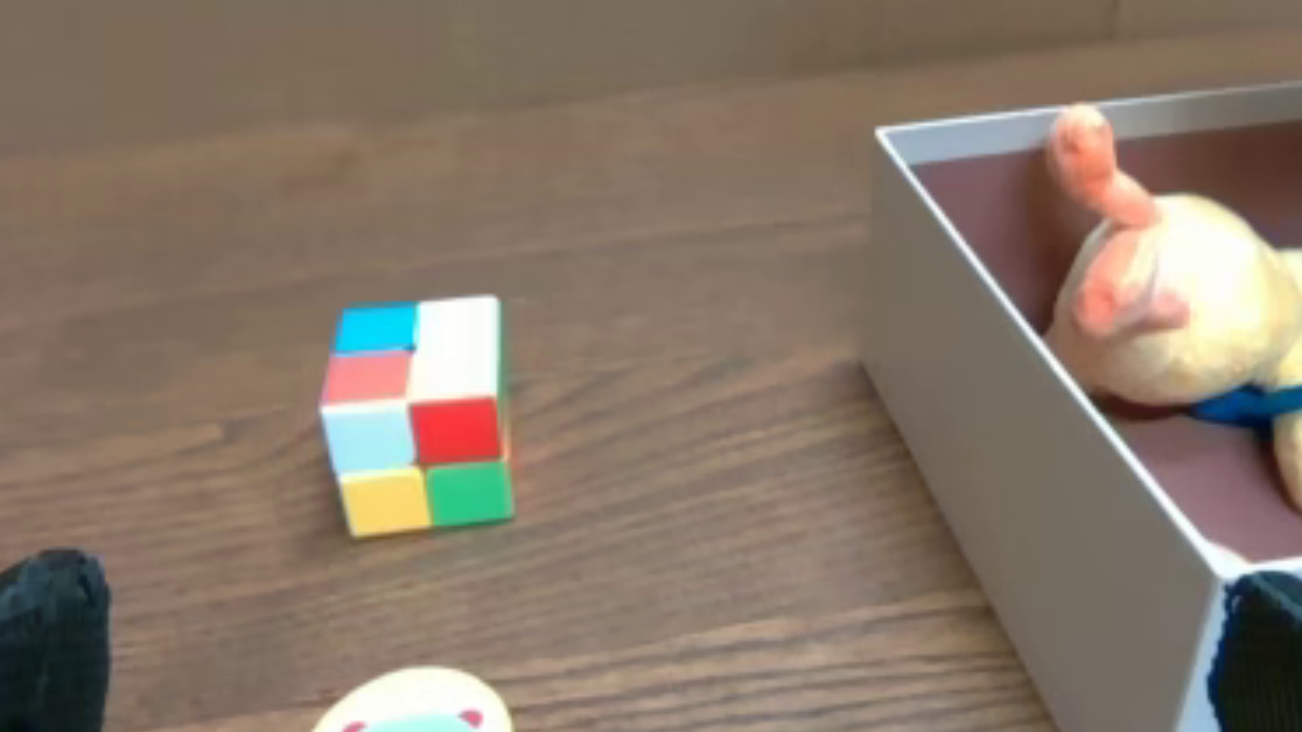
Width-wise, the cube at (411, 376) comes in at 2 inches.
